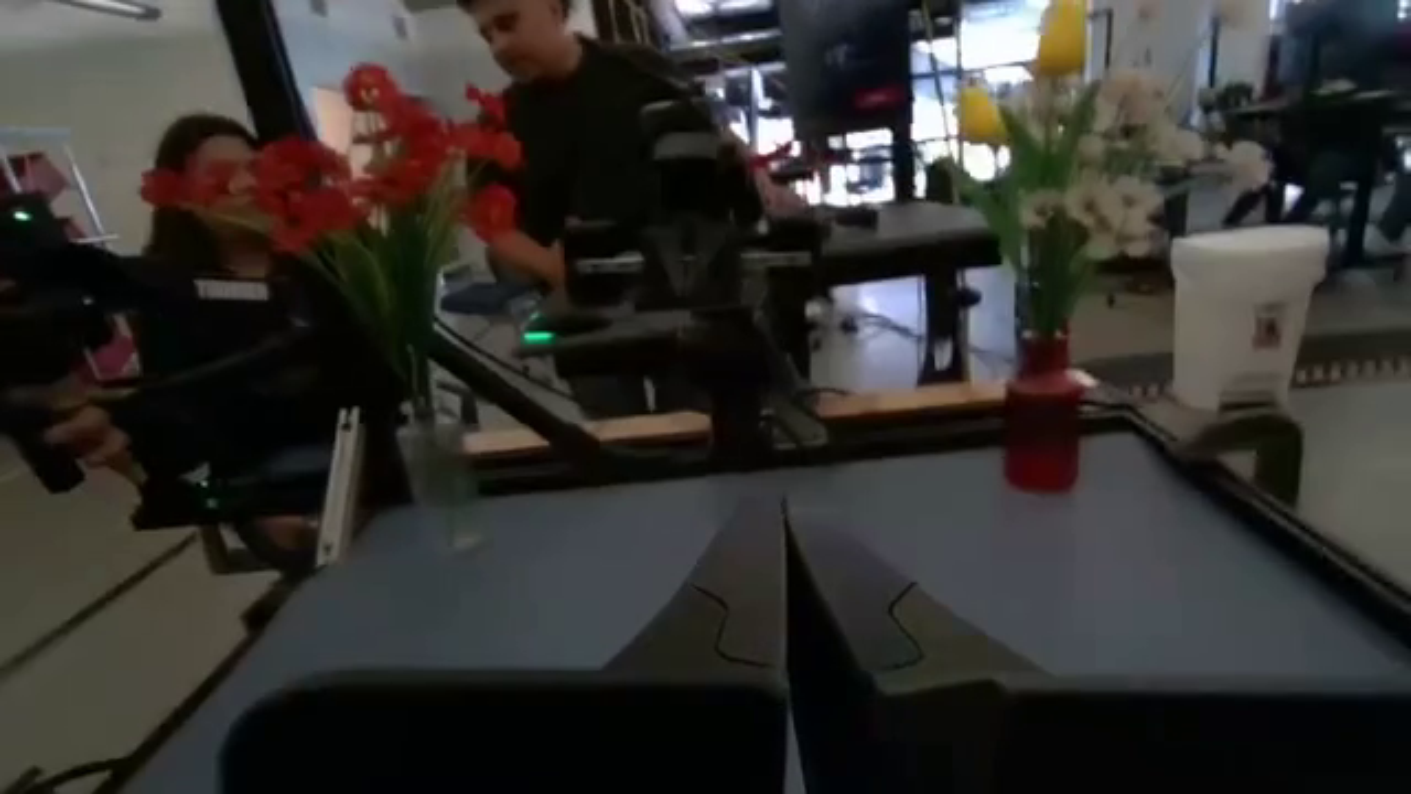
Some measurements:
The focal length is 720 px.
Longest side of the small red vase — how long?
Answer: ~12.8cm
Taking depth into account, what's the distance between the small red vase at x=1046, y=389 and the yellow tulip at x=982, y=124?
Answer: ~21.2cm
